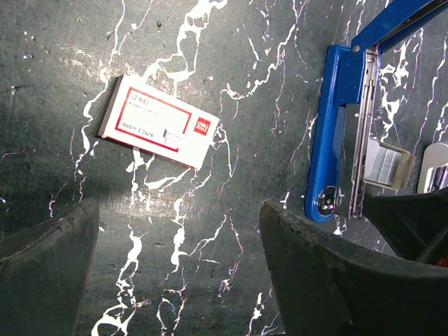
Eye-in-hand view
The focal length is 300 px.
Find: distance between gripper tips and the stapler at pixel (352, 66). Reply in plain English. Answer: Distance from the fingertips to the stapler at pixel (352, 66): 18.9 centimetres.
